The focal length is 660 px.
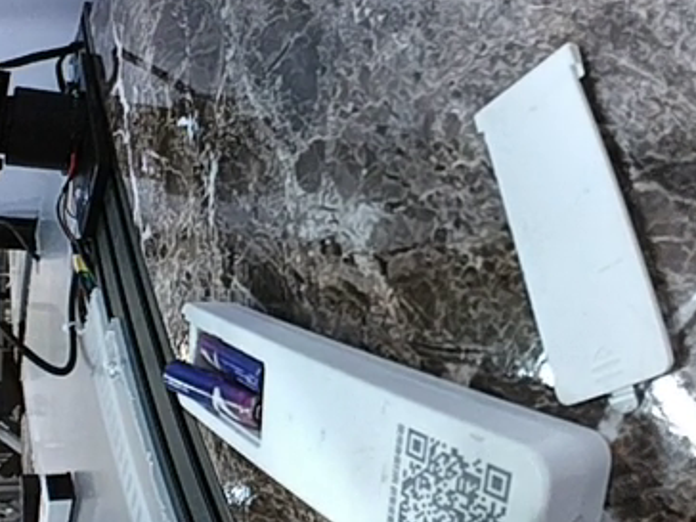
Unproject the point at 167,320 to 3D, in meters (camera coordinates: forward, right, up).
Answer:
(0.297, -0.084, -0.028)

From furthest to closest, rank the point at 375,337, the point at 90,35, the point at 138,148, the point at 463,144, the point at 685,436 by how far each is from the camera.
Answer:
the point at 90,35
the point at 138,148
the point at 375,337
the point at 463,144
the point at 685,436

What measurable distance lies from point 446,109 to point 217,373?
0.329 ft

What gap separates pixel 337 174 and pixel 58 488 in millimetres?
443

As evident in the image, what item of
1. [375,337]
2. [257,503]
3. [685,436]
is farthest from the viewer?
[257,503]

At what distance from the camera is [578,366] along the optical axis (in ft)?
0.348

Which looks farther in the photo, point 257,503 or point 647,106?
point 257,503

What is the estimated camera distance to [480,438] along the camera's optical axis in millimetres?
102

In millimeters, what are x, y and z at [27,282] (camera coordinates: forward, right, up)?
(808, -429, -30)

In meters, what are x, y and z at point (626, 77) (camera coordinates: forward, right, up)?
(0.103, 0.048, 0.032)

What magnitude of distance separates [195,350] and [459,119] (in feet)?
0.371

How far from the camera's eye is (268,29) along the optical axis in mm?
224

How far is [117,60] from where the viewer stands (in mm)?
437

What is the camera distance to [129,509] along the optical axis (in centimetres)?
34.8

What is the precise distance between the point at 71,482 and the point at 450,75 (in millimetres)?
493

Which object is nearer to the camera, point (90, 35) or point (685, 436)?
point (685, 436)

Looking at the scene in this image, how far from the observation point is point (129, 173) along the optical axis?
0.374 m

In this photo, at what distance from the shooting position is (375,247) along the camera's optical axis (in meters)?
0.162

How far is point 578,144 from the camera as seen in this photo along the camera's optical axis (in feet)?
0.354

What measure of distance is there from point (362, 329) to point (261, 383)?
30 mm

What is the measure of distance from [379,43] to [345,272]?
6.1 cm

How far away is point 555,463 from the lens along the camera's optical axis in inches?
3.68

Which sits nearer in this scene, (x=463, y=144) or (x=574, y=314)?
(x=574, y=314)
